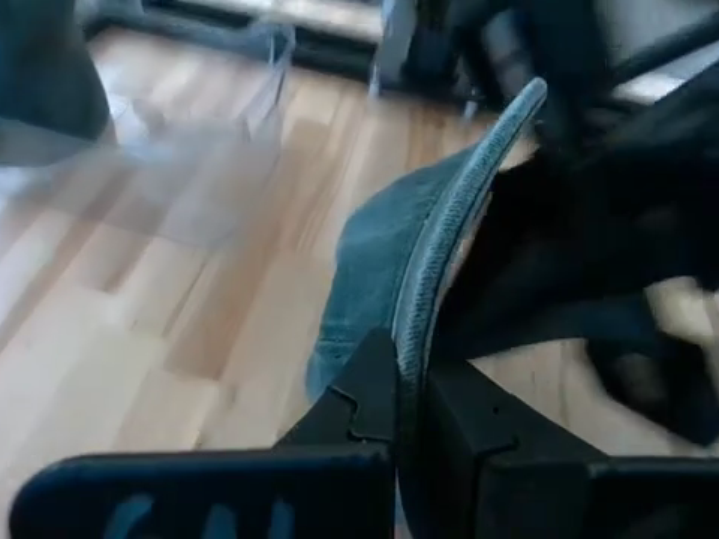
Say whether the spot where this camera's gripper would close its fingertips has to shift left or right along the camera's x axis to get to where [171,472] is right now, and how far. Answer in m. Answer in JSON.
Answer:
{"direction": "left", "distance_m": 0.026}

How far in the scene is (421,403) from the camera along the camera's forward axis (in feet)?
0.285

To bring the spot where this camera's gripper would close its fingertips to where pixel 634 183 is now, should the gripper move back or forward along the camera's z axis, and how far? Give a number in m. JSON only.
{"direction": "forward", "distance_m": 0.047}

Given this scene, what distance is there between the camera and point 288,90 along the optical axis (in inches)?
21.89

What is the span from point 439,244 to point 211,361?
0.270 m

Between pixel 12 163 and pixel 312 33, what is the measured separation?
0.387m

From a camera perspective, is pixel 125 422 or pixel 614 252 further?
pixel 125 422

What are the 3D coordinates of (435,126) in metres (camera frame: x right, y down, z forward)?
(0.085, -0.161, 0.544)

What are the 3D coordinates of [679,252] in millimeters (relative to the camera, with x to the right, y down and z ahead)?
(103, -6, 153)

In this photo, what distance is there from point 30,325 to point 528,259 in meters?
0.329

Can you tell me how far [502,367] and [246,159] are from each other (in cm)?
30.0

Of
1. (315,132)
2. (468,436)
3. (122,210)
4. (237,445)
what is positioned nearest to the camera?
(468,436)

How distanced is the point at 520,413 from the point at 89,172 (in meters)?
0.458

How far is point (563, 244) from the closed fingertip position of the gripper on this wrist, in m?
0.079

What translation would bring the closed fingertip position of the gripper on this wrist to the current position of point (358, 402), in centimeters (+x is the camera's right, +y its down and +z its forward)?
(-1.3, -0.1, -3.8)

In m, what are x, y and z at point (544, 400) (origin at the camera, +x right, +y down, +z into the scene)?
(0.131, 0.093, 0.338)

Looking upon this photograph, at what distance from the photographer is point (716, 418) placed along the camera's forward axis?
0.178 m

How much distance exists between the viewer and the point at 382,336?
0.101 m

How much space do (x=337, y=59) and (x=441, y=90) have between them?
0.439ft

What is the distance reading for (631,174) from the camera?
157 millimetres

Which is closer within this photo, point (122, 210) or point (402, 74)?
point (122, 210)

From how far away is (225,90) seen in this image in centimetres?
53.9

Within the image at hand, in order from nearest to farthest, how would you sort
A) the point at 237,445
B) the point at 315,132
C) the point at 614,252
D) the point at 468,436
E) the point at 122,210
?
the point at 468,436, the point at 614,252, the point at 237,445, the point at 122,210, the point at 315,132

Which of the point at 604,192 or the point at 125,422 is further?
the point at 125,422

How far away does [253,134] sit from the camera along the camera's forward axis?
0.494 m

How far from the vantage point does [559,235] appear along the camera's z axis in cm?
15.9

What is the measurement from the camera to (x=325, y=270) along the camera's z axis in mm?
391
